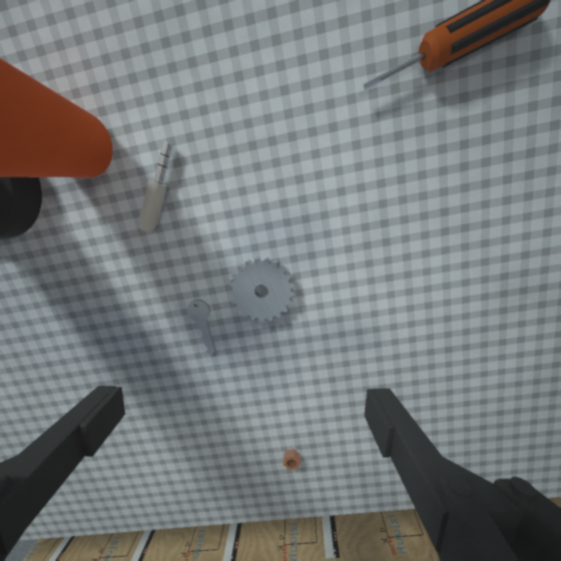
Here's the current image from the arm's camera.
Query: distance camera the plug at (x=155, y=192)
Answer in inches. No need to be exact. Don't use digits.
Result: eight inches
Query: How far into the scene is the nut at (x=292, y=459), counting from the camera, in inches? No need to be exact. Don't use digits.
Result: ten inches
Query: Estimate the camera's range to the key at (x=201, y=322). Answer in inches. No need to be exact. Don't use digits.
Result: nine inches
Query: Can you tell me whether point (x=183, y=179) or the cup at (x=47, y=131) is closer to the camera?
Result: the cup at (x=47, y=131)
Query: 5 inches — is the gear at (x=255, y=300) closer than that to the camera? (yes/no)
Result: no
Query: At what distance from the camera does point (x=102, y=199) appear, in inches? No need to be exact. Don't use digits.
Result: eight inches
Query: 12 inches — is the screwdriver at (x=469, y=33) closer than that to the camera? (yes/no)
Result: yes
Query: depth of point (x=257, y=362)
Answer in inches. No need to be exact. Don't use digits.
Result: nine inches
